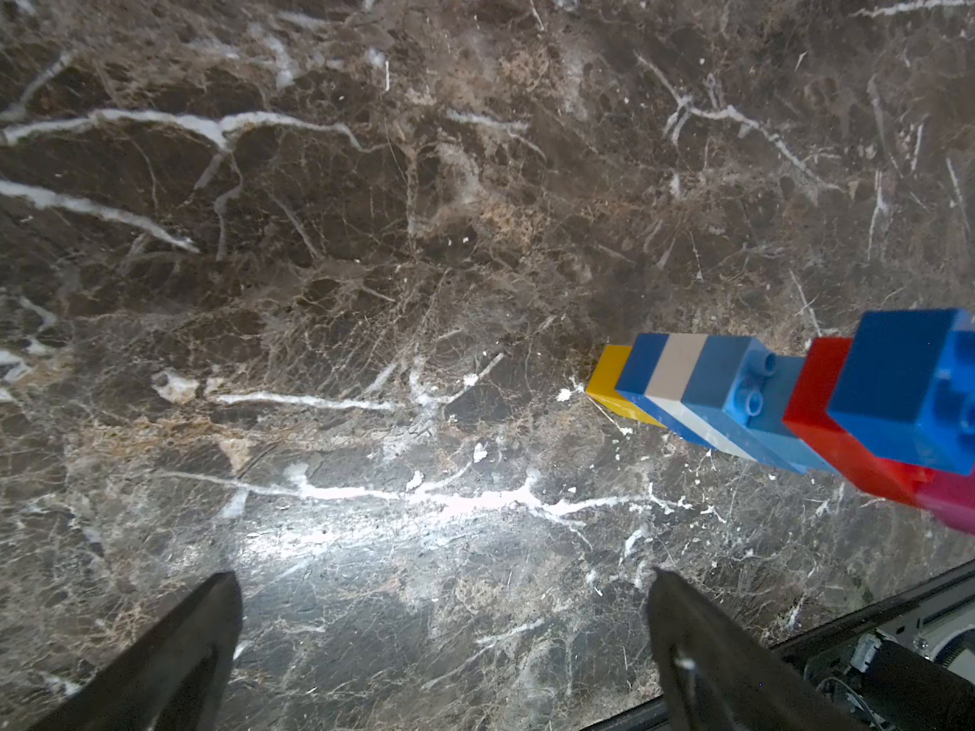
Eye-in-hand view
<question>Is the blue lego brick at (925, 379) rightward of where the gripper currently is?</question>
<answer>Yes.</answer>
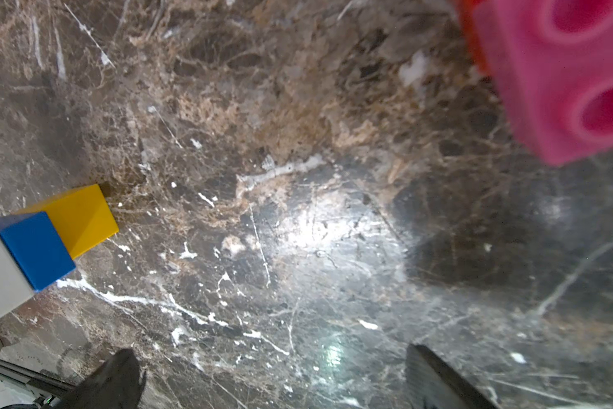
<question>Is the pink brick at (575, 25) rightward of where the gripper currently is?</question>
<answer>Yes.</answer>
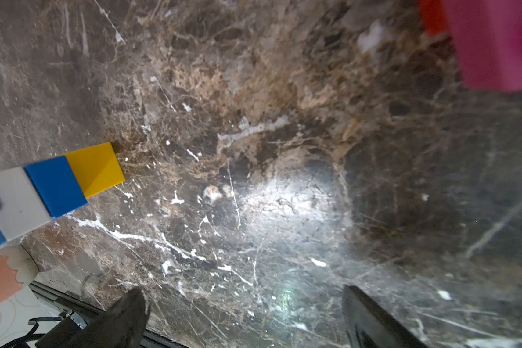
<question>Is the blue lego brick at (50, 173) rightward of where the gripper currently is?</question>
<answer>No.</answer>
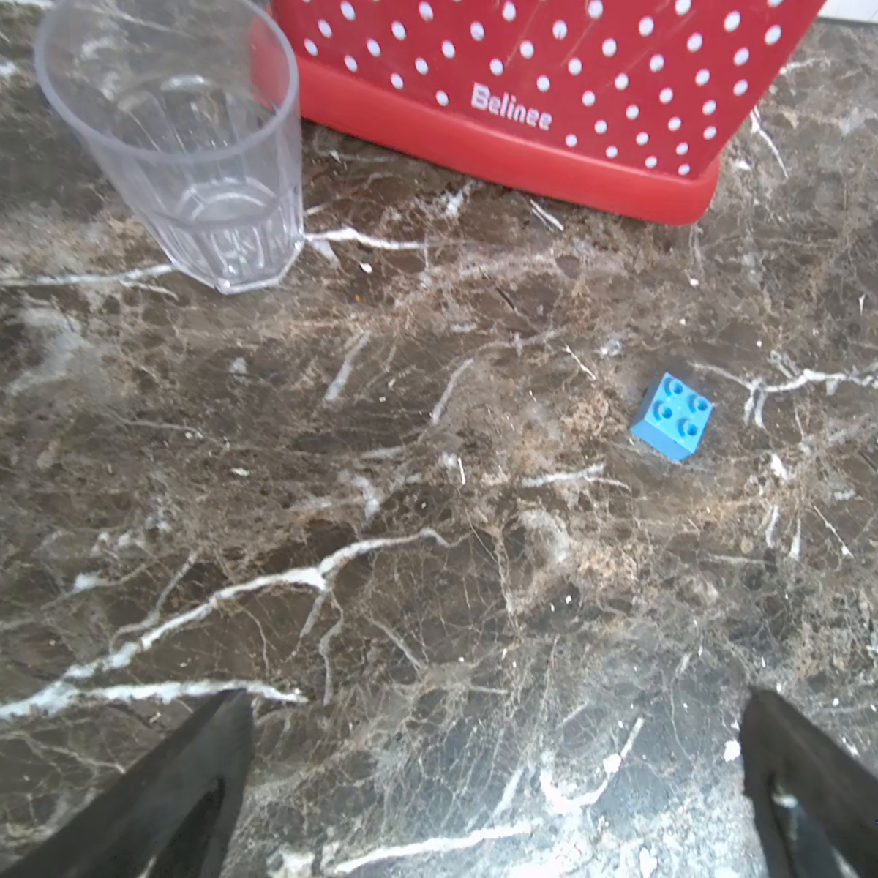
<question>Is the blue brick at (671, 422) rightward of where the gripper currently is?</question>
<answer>Yes.</answer>
